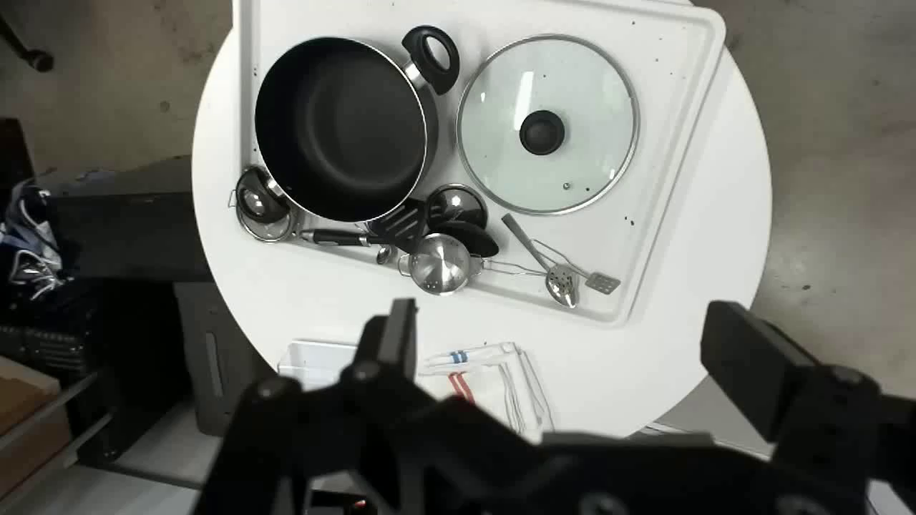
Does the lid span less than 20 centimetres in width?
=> No.
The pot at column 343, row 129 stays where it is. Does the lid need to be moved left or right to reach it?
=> Left.
